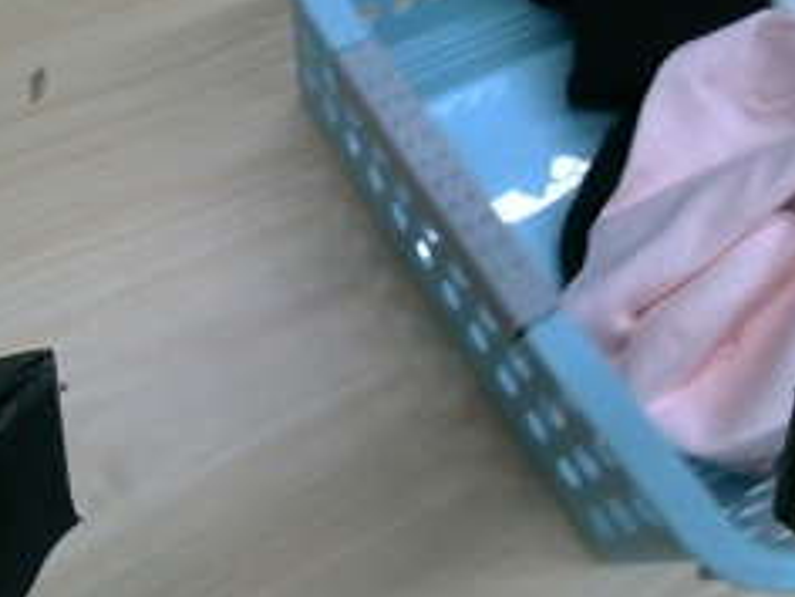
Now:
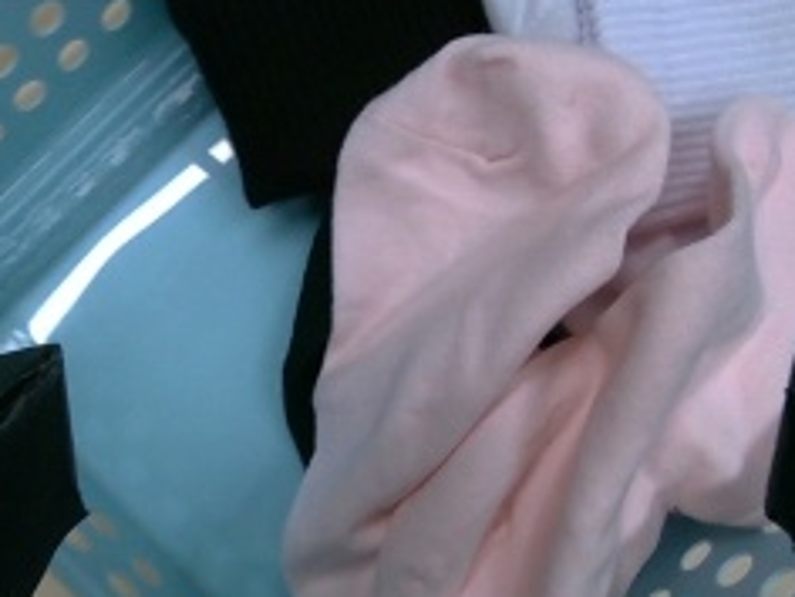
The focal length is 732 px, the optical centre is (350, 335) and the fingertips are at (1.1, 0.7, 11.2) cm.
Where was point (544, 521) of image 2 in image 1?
[769, 342]
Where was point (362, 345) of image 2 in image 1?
[634, 204]
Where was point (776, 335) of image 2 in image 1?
out of view
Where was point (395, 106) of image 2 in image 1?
[711, 43]
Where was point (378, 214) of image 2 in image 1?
[674, 116]
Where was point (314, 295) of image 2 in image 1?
[606, 166]
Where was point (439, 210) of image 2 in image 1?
[715, 129]
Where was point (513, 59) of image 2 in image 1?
out of view
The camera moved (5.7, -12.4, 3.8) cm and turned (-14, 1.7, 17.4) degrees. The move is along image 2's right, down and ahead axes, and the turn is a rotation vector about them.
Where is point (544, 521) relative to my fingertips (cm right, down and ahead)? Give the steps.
Match in image 1: (769, 342)
Lens distortion: small
Corrected for the turn = (769, 342) rotated by (14, -1.7, -17.4) degrees = (716, 35)
Disparity in y = 35 - 521 = -486 px
Pixels from centre = 35 - 335 = -300 px
Depth = (focal length × move down - pixels from centre × move ahead) / disparity = (732 × (-12.4) - (-300) × 3.8) / (-486) = (-9076.8 - (-1140)) / (-486) = -7936.8 / (-486) = 16.3 cm
Right of the camera = (x - centre x) × depth / focal length = (544 - 350) × 16.3 / 732 = 4.3 cm
Down from the camera = (y - centre y) × depth / focal length = (521 - 335) × 16.3 / 732 = 4.1 cm
Offset = (right, down, depth) - fingertips = (4.3, 4.1, 16.3) - (1.1, 0.7, 11.2) = (3.2, 3.4, 5.1) cm
If I closed now, would that point be between the fingertips? no
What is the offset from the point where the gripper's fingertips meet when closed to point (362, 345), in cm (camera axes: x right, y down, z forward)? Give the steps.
Match in image 1: (634, 204)
Lens distortion: small
Corrected for the turn = (634, 204) rotated by (14, -1.7, -17.4) degrees = (550, -74)
Disparity in y = -74 - 345 = -419 px
Pixels from centre = -74 - 335 = -409 px
Depth = (focal length × move down - pixels from centre × move ahead) / disparity = (732 × (-12.4) - (-409) × 3.8) / (-419) = (-9076.8 - (-1554.2)) / (-419) = -7522.6 / (-419) = 18.0 cm
Right of the camera = (x - centre x) × depth / focal length = (362 - 350) × 18.0 / 732 = 0.3 cm
Down from the camera = (y - centre y) × depth / focal length = (345 - 335) × 18.0 / 732 = 0.2 cm
Offset = (right, down, depth) - fingertips = (0.3, 0.2, 18.0) - (1.1, 0.7, 11.2) = (-0.8, -0.5, 6.8) cm
If I closed now, would that point be between the fingertips? no
